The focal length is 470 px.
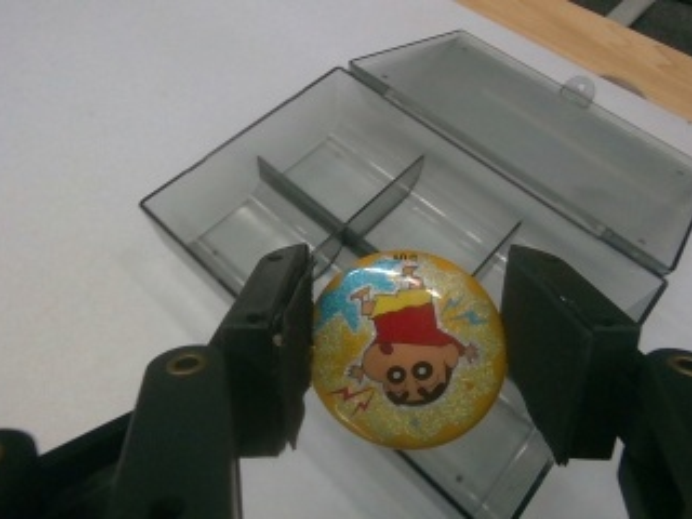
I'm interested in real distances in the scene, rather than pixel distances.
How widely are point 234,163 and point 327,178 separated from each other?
5.5 centimetres

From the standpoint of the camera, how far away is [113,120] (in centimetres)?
28.2

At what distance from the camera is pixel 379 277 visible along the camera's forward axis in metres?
0.09

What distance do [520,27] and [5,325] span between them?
38.8 centimetres

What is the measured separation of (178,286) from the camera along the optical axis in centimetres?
22.9

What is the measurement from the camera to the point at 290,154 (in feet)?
0.84

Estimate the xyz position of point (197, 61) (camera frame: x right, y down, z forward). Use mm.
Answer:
(-96, -129, 308)

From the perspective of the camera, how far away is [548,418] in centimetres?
7.5

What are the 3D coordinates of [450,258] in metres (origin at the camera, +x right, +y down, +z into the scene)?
(0.053, 0.000, 0.236)

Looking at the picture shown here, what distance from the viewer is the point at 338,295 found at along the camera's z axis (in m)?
0.09

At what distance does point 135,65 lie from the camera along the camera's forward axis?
306 millimetres

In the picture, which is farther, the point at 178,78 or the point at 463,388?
the point at 178,78

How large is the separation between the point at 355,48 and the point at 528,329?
0.28 metres

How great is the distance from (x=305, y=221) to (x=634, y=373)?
0.19 metres

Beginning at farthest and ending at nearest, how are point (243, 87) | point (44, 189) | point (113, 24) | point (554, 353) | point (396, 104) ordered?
point (113, 24)
point (243, 87)
point (44, 189)
point (396, 104)
point (554, 353)

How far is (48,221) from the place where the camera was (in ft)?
0.81

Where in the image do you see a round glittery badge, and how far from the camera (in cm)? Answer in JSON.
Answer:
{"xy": [407, 349], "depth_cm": 8.5}

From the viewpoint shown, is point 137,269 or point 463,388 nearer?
point 463,388

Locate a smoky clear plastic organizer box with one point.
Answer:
(260, 204)
